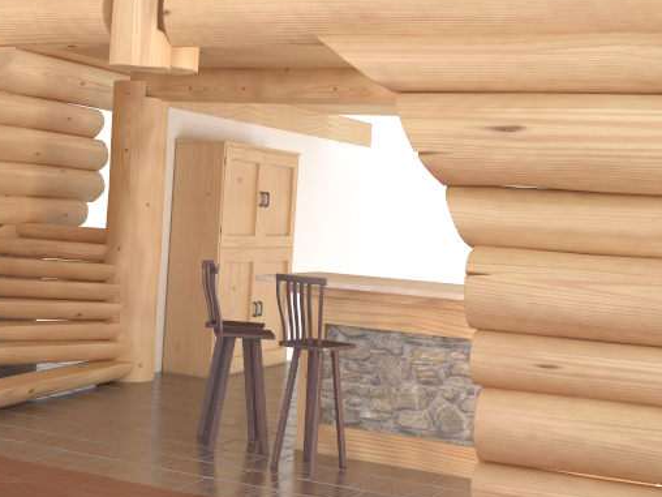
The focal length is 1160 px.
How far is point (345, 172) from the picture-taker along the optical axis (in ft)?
53.0

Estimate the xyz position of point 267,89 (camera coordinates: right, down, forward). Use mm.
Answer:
(-577, -1451, 10493)

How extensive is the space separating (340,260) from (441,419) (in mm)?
8123

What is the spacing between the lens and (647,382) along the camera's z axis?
5970 mm

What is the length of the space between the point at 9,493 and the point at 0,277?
459 cm

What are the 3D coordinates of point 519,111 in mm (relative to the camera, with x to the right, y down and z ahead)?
(989, -725, 6185)

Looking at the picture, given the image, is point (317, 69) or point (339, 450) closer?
point (339, 450)

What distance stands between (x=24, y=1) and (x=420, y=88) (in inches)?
110

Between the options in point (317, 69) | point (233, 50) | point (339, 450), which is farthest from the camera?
point (317, 69)

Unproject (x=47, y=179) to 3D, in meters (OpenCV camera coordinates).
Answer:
(-2.94, -0.71, 11.77)

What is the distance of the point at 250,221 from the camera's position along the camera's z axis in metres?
12.3

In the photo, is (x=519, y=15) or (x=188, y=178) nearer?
(x=519, y=15)

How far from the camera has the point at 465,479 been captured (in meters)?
8.03

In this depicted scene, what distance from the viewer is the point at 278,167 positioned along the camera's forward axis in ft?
42.1

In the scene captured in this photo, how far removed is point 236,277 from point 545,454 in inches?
250

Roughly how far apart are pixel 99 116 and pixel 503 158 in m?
7.32

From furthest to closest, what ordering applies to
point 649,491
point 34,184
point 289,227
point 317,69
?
point 289,227 > point 34,184 > point 317,69 > point 649,491

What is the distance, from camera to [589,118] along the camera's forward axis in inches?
238

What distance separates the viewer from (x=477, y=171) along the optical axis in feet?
20.7

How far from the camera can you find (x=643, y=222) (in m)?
6.06

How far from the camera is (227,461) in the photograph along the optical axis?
26.2 feet

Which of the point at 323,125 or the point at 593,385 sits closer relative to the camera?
the point at 593,385

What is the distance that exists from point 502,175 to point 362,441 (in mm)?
2833
